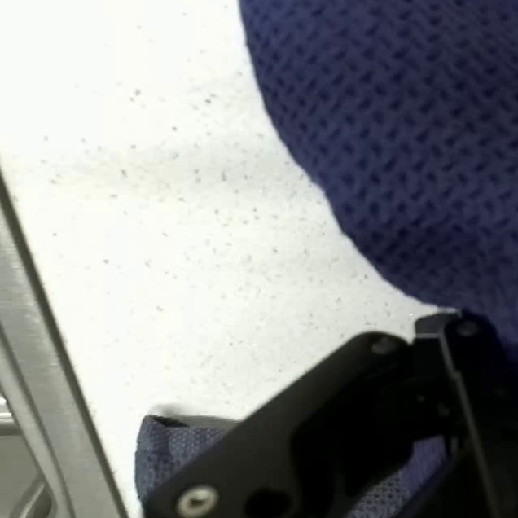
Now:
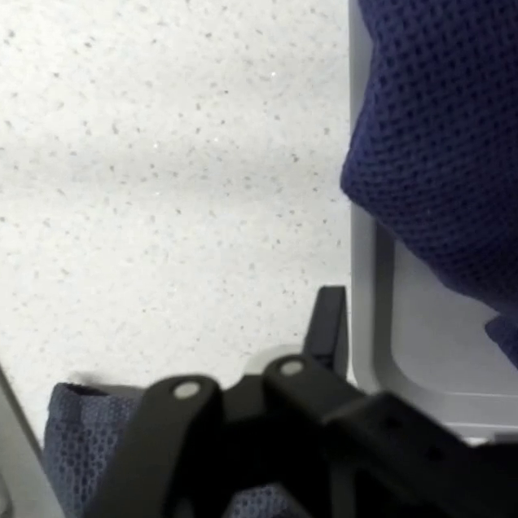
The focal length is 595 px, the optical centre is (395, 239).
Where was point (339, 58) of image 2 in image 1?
hidden
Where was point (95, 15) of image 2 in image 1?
[216, 76]
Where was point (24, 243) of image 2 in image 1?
[123, 284]
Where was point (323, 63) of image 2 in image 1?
hidden
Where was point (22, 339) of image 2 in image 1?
[110, 373]
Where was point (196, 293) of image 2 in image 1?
[283, 327]
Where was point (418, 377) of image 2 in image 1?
hidden
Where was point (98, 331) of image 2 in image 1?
[184, 364]
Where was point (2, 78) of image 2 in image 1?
[121, 133]
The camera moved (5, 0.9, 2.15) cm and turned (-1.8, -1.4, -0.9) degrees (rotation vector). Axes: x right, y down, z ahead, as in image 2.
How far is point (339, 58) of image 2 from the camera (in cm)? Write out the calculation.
In image 1: hidden, so can't triangulate
Estimated depth: about 24.8 cm
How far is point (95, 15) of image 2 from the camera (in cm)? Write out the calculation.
In image 1: (216, 76)
Lens distortion: small
Without the rotation = (216, 76) rotated by (1.8, 1.4, 0.9) degrees = (233, 54)
Disparity in x = 233 - 95 = 138 px
Pixels from centre = 233 - 395 = -162 px
Depth = (focal length * move right - pixels from centre * move ahead) / disparity = (595 * 5 - (-162) * 2.15) / 138 = (2975 - (-348.3)) / 138 = 3323.3 / 138 = 24.1 cm
